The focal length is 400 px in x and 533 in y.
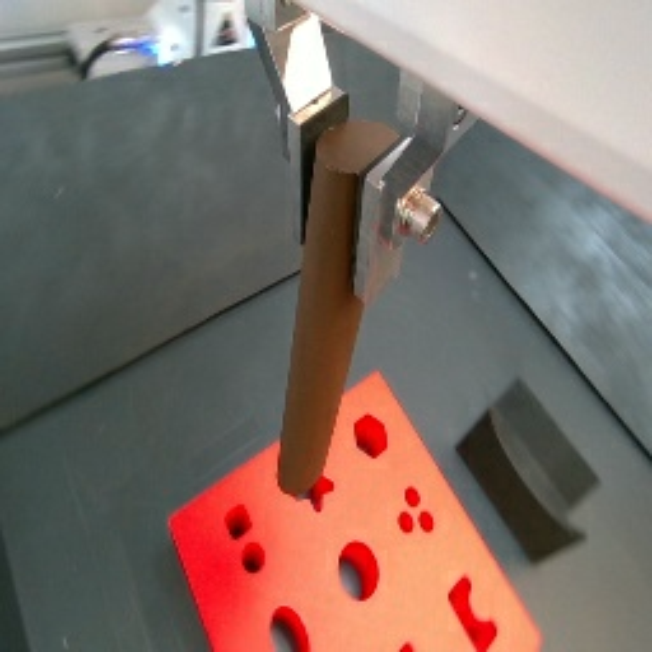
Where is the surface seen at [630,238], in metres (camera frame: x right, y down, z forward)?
(0.428, -0.093, 0.542)

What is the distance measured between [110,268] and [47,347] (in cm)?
8.1

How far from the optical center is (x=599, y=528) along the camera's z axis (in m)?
0.453

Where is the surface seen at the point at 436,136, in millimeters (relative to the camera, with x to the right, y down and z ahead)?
(29, -36, 99)

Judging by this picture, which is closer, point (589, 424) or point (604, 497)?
point (604, 497)

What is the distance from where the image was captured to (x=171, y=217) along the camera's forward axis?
16.85 inches

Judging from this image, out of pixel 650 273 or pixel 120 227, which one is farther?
pixel 650 273

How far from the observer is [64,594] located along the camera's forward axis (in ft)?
1.059

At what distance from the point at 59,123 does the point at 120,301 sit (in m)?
0.134

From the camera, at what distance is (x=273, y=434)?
1.391 feet

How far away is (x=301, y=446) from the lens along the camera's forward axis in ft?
0.644

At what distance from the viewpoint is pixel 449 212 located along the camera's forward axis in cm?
66.5

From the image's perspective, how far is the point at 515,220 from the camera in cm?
61.2

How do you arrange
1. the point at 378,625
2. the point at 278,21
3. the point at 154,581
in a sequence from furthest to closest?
the point at 154,581 > the point at 378,625 > the point at 278,21

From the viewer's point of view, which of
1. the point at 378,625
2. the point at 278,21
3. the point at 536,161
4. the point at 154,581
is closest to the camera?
the point at 278,21

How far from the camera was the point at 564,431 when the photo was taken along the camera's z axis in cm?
50.6

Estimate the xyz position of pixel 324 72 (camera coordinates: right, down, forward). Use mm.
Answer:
(2, -61, 127)

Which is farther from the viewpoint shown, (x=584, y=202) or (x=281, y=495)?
(x=584, y=202)

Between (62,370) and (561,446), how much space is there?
1.775 feet

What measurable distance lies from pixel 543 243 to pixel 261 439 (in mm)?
469

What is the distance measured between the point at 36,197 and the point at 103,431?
17.4 cm

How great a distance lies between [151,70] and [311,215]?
361 mm

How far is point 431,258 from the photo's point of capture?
1.986ft
